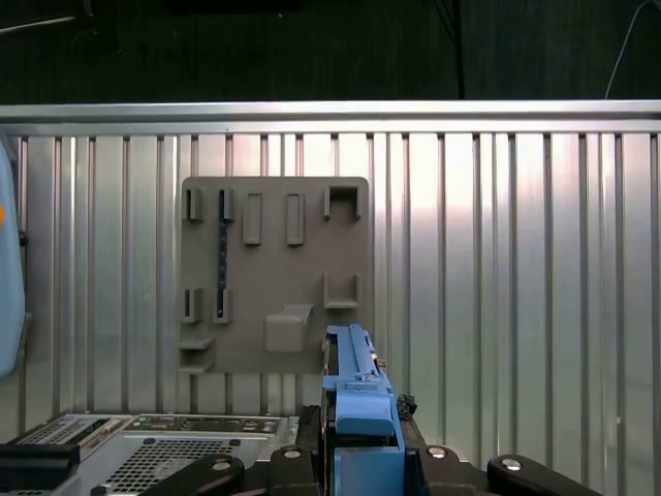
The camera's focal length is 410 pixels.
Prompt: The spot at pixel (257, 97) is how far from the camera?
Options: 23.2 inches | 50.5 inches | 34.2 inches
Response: 50.5 inches

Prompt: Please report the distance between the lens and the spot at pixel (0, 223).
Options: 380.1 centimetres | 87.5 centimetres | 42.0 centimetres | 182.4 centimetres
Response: 42.0 centimetres

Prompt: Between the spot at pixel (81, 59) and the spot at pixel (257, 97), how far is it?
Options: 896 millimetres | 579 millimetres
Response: 579 millimetres

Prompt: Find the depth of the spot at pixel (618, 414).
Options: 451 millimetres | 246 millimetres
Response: 451 millimetres

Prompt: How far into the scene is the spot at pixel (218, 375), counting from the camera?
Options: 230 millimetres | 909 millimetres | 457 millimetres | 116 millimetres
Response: 457 millimetres

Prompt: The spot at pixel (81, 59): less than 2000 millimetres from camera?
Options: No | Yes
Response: Yes

